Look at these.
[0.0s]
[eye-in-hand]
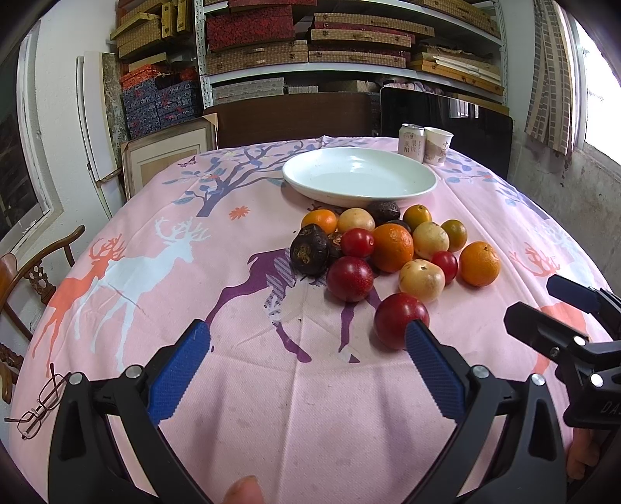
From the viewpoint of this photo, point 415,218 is 25.5 cm away.
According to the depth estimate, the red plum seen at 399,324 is 14.6 cm from the camera.
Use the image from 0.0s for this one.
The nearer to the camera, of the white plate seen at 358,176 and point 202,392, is point 202,392.
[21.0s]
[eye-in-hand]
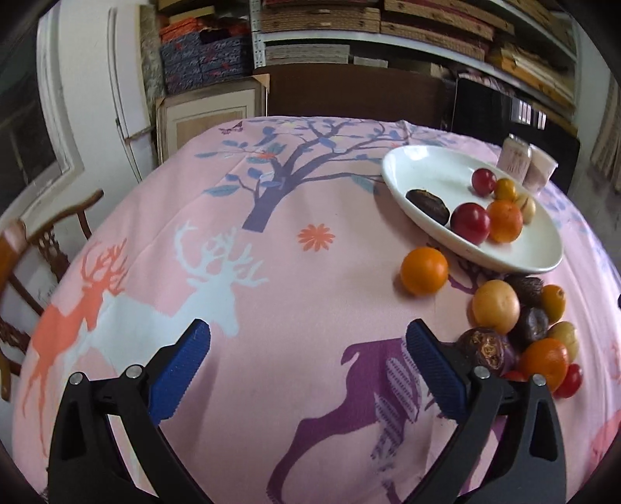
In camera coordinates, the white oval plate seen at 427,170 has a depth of 29.6 cm.
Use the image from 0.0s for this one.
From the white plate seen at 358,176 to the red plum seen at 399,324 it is 32.9 cm.
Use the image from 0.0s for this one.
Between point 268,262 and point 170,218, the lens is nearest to point 268,262.
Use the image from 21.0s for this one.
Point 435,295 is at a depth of 16.7 cm.
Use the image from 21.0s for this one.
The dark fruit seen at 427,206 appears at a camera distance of 19.8 cm.
